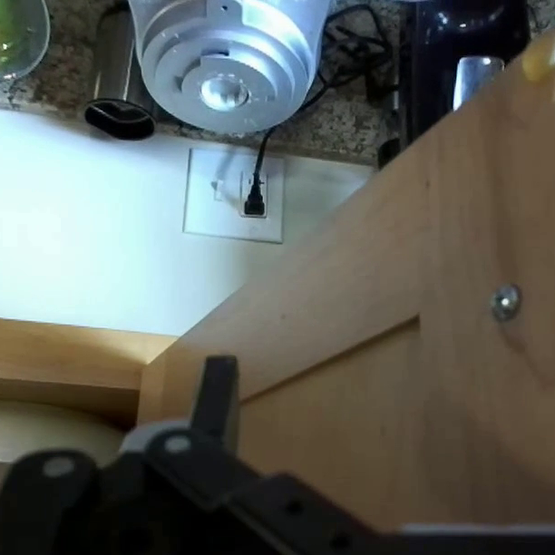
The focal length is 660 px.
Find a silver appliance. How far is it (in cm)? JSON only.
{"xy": [230, 51], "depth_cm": 63.4}
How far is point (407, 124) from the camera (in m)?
0.719
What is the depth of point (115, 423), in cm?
53.0
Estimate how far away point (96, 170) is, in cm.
83.5
